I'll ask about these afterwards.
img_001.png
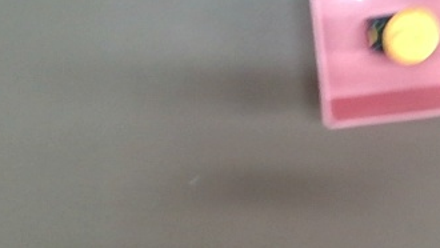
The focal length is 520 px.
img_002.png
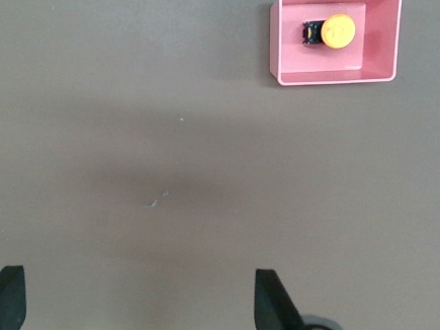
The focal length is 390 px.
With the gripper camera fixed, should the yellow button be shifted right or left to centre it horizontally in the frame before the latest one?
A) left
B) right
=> A)
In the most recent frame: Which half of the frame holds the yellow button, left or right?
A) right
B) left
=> A)
